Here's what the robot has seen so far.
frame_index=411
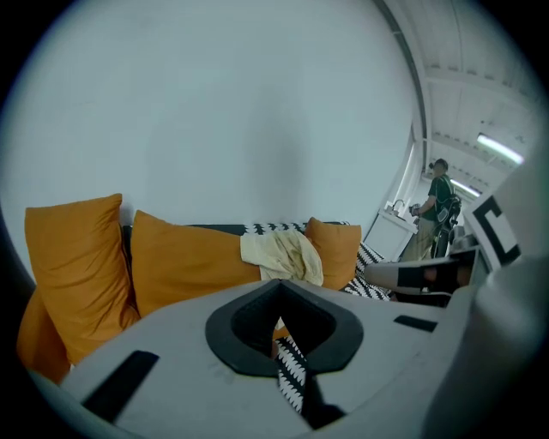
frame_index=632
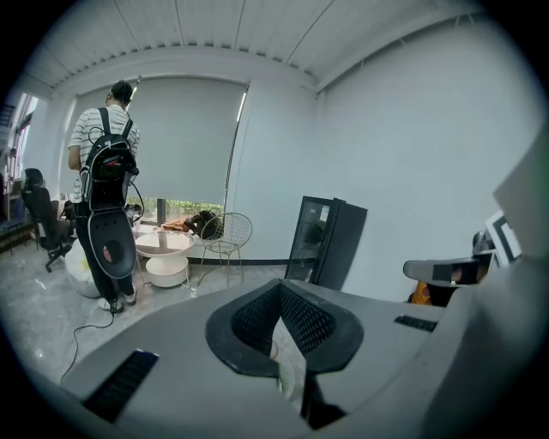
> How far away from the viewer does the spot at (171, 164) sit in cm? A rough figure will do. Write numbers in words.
one hundred twenty-five centimetres
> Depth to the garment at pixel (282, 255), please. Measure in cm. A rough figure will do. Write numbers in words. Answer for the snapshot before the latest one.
thirty centimetres
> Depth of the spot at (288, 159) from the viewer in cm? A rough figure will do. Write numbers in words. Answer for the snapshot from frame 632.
one hundred fifty-four centimetres
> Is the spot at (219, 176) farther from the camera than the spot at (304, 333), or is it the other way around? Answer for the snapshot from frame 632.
the spot at (219, 176)
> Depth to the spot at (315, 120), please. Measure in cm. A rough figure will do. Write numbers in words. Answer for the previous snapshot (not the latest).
forty-two centimetres
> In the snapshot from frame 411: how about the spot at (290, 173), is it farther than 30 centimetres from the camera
yes
